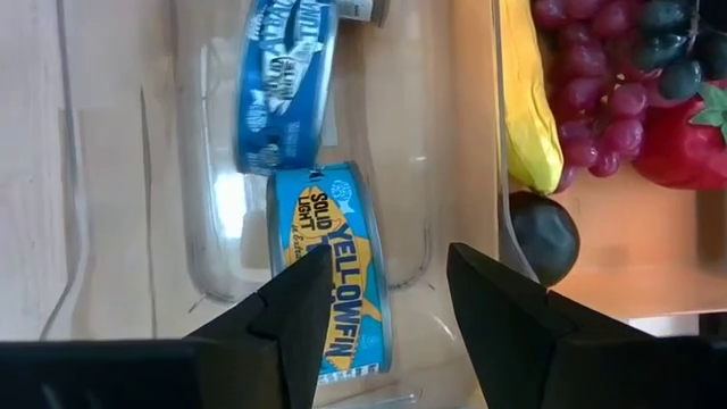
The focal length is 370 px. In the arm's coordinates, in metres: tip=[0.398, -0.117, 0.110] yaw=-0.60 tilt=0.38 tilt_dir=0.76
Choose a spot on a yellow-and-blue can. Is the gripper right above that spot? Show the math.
Yellow-and-blue can: pixel (340, 273)
Where the gripper would land: (363, 236)
Error right in the picture ≈ -0.017 m
Error up in the picture ≈ -0.002 m
Picture right, in the arm's axes = (cos(yaw), sin(yaw)) = (cos(-0.60), sin(-0.60)) = (0.825, -0.565)
Picture up, in the arm's axes = (-sin(yaw), cos(yaw)) = (0.565, 0.825)
Move = error right × picture right + error up × picture up = -0.017 × (0.825, -0.565) + (-0.002) × (0.565, 0.825) = (-0.015, 0.008) m
Goal = tip + move = (0.398, -0.117) + (-0.015, 0.008) = (0.383, -0.109) m
Distance to move = √((-0.015)² + 0.008²) = 0.017 m
Lined up (within 0.02 m)? 0.017 < 0.02, so yes
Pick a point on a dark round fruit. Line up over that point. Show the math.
Dark round fruit: pixel (543, 232)
Where the gripper would land: (363, 236)
Error right in the picture ≈ 0.089 m
Error up in the picture ≈ 0.005 m
Picture right, in the arm's axes = (cos(yaw), sin(yaw)) = (cos(-0.60), sin(-0.60)) = (0.825, -0.565)
Picture up, in the arm's axes = (-sin(yaw), cos(yaw)) = (0.565, 0.825)
Move = error right × picture right + error up × picture up = 0.089 × (0.825, -0.565) + 0.005 × (0.565, 0.825) = (0.076, -0.046) m
Goal = tip + move = (0.398, -0.117) + (0.076, -0.046) = (0.474, -0.163) m
Distance to move = √(0.076² + (-0.046)²) = 0.089 m
Already lined up (within 0.02 m)? 0.089 ≥ 0.02, so no
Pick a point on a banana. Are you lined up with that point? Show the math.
Banana: pixel (528, 102)
Where the gripper would land: (363, 236)
Error right in the picture ≈ 0.084 m
Error up in the picture ≈ 0.073 m
Picture right, in the arm's axes = (cos(yaw), sin(yaw)) = (cos(-0.60), sin(-0.60)) = (0.825, -0.565)
Picture up, in the arm's axes = (-sin(yaw), cos(yaw)) = (0.565, 0.825)
Move = error right × picture right + error up × picture up = 0.084 × (0.825, -0.565) + 0.073 × (0.565, 0.825) = (0.111, 0.013) m
Goal = tip + move = (0.398, -0.117) + (0.111, 0.013) = (0.509, -0.104) m
Distance to move = √(0.111² + 0.013²) = 0.112 m
Lined up (within 0.02 m)? 0.112 ≥ 0.02, so no
